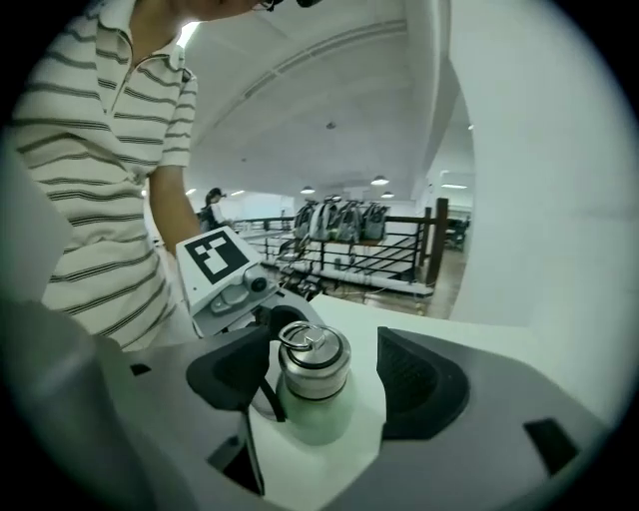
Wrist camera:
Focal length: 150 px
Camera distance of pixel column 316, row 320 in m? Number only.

0.16

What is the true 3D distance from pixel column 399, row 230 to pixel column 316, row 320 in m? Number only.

2.20

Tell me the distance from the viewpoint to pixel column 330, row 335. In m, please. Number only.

0.10

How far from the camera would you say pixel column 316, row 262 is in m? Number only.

2.31

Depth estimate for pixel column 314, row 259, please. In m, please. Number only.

2.20

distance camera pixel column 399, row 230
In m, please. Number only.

1.99

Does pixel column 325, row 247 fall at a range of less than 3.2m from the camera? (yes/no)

yes

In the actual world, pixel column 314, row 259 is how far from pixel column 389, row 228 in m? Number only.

1.21

